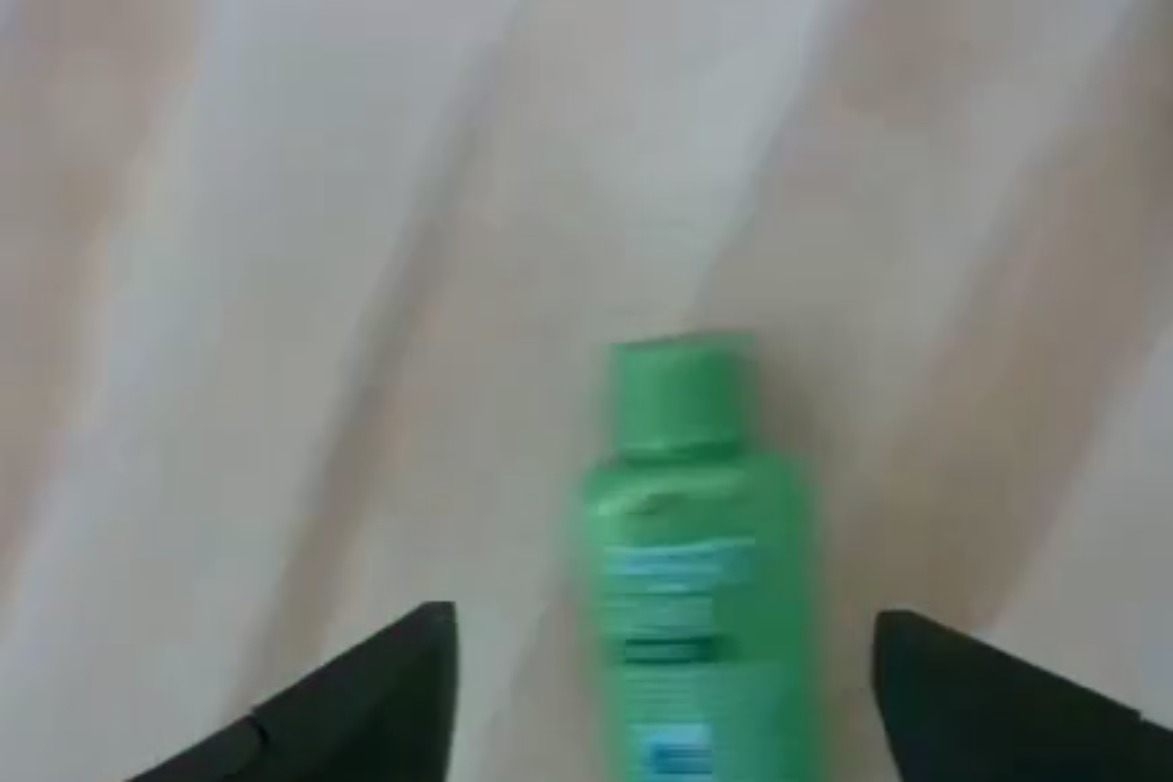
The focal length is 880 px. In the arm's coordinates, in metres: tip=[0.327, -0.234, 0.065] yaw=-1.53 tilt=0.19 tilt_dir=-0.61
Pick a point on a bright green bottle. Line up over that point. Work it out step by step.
Bright green bottle: at (699, 554)
Where the gripper would land: (634, 578)
Error right in the image ~ 0.010 m
Error up in the image ~ 0.004 m
Image right, in the arm's axes = (cos(yaw), sin(yaw)) = (cos(-1.53), sin(-1.53)) = (0.041, -0.999)
Image up, in the arm's axes = (-sin(yaw), cos(yaw)) = (0.999, 0.041)
Move = error right * image right + error up * image up = 0.010 * (0.041, -0.999) + 0.004 * (0.999, 0.041) = (0.004, -0.010) m
New position = tip + move = (0.327, -0.234) + (0.004, -0.010) = (0.331, -0.244) m
Distance to move = sqrt(0.004**2 + (-0.010)**2) = 0.011 m
Lined up before the move (within 0.02 m)? 0.011 < 0.02, so yes
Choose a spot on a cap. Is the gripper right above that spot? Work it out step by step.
Cap: at (680, 378)
Where the gripper would land: (634, 578)
Error right in the image ~ 0.006 m
Error up in the image ~ 0.031 m
Image right, in the arm's axes = (cos(yaw), sin(yaw)) = (cos(-1.53), sin(-1.53)) = (0.041, -0.999)
Image up, in the arm's axes = (-sin(yaw), cos(yaw)) = (0.999, 0.041)
Move = error right * image right + error up * image up = 0.006 * (0.041, -0.999) + 0.031 * (0.999, 0.041) = (0.031, -0.005) m
New position = tip + move = (0.327, -0.234) + (0.031, -0.005) = (0.358, -0.239) m
Distance to move = sqrt(0.031**2 + (-0.005)**2) = 0.031 m
Lined up (within 0.02 m)? 0.031 >= 0.02, so no
